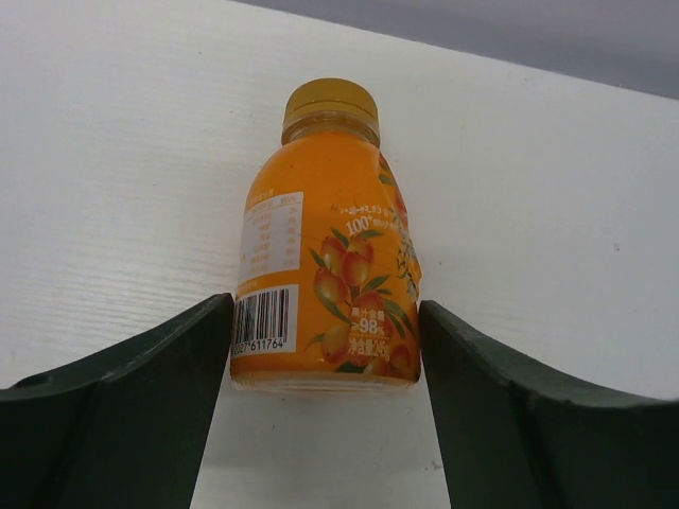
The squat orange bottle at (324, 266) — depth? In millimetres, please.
The depth is 122 millimetres.

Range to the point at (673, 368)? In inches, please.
I'd estimate 8.5 inches.

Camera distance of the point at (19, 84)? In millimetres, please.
The point at (19, 84) sits about 179 millimetres away.

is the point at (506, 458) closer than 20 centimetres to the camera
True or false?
true

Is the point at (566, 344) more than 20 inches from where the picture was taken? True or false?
false

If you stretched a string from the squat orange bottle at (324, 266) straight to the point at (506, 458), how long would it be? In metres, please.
It comes to 0.068 metres.

